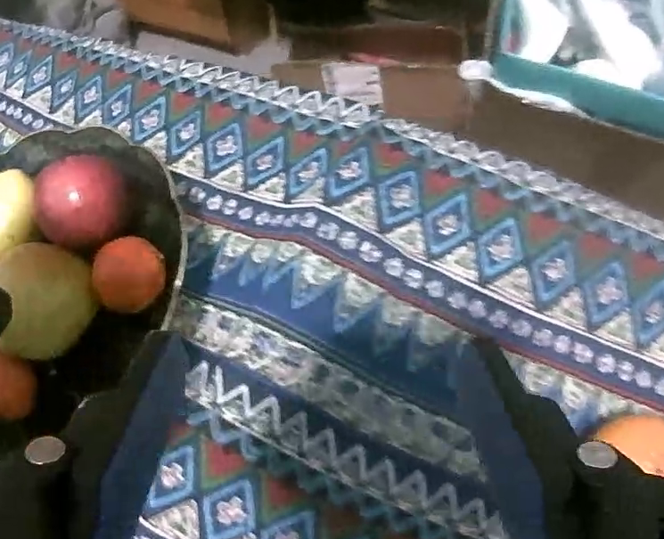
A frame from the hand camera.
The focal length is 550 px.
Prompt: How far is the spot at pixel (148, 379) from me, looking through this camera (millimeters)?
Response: 102

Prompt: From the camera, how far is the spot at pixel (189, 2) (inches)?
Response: 32.2

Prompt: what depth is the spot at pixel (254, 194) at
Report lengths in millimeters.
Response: 362

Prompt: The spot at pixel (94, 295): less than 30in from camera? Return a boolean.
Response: true

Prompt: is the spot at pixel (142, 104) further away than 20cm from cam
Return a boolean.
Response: true

